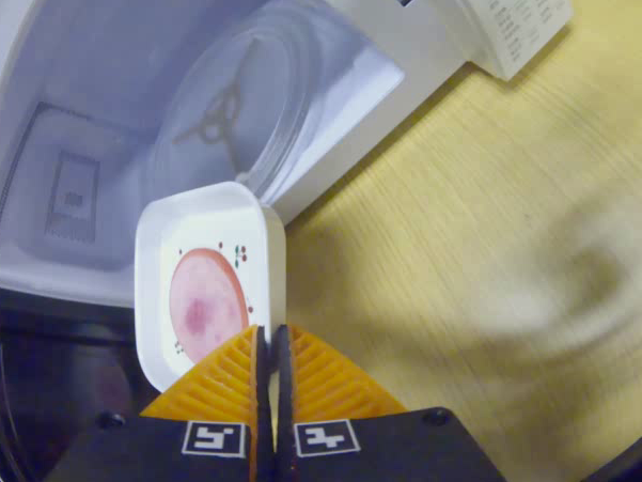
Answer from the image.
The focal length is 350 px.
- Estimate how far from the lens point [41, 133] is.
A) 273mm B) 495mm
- A)
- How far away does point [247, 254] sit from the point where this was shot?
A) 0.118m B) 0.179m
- B)
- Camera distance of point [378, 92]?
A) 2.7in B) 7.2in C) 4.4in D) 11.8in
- B)
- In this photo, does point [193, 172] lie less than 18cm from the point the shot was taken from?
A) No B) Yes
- A)
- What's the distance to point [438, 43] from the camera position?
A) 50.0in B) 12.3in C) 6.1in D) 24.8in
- C)
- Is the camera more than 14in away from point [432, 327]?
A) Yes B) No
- B)
